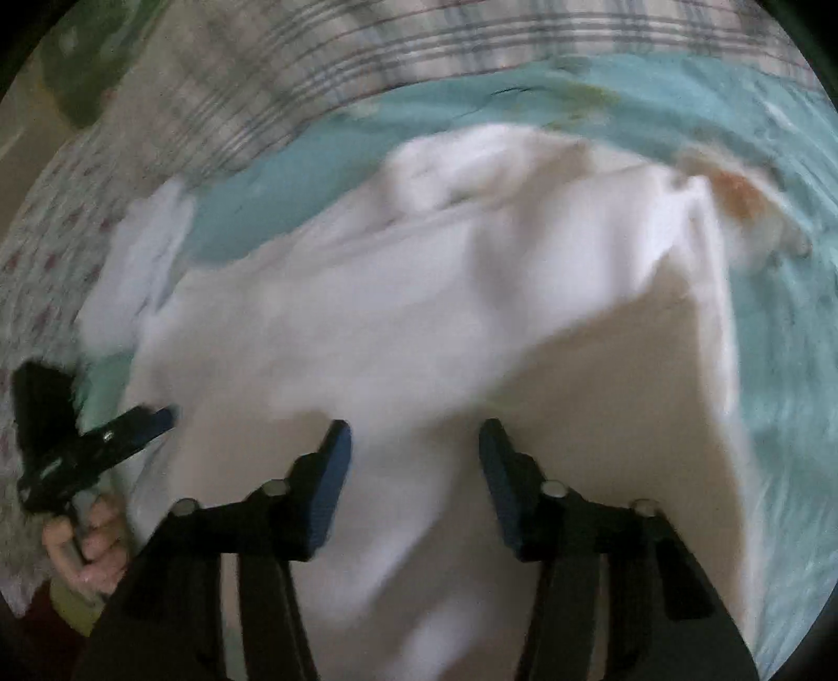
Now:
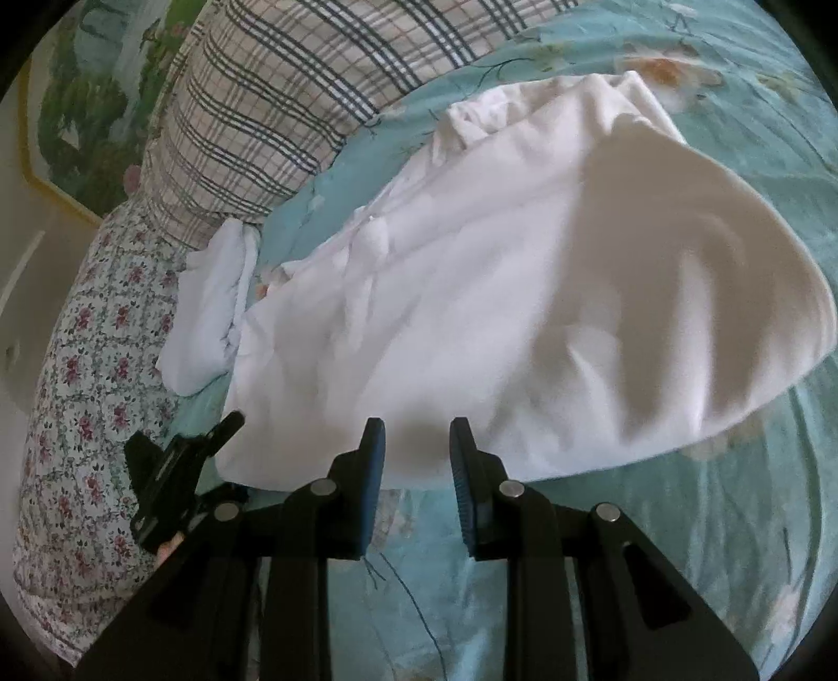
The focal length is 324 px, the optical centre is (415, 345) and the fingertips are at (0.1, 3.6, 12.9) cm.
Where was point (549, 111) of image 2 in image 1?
[557, 201]
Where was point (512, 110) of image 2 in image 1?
[501, 169]
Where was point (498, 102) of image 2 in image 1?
[489, 150]
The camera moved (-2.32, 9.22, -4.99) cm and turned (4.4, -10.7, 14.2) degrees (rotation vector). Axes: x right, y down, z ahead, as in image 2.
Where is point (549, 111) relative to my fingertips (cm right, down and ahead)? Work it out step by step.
Same point in image 1: (557, 201)
Lens distortion: too large to triangulate
Depth by eye ≈ 16.7 cm
Right of the camera ≈ 9.2 cm
Down from the camera ≈ -16.2 cm
From the fingertips = (right, down, depth) - fingertips = (9.2, -16.2, 16.7) - (0.1, 3.6, 12.9) = (9.1, -19.8, 3.8) cm
Between the fingers? no
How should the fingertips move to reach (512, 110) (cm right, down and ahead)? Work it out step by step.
Same point in image 1: (501, 169)
Lens distortion: too large to triangulate
Depth by eye ≈ 21.0 cm
Right of the camera ≈ 8.1 cm
Down from the camera ≈ -19.7 cm
From the fingertips = (right, down, depth) - fingertips = (8.1, -19.7, 21.0) - (0.1, 3.6, 12.9) = (8.0, -23.3, 8.1) cm
Between the fingers? no
